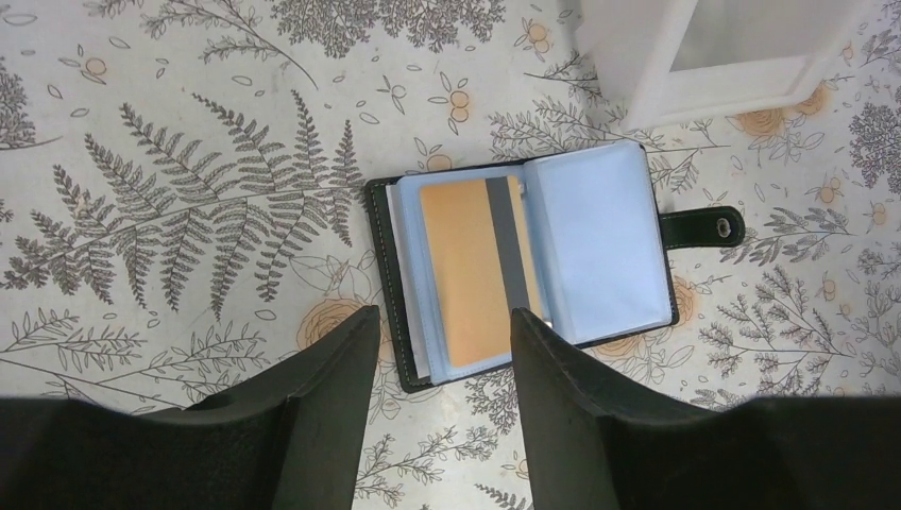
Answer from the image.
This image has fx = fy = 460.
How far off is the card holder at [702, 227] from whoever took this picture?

It's roughly 241 millimetres from the lens.

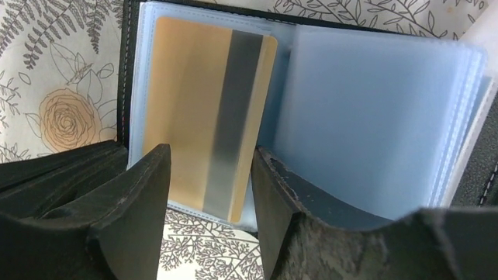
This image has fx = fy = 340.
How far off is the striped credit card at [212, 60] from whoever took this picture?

It's roughly 140 millimetres from the lens.

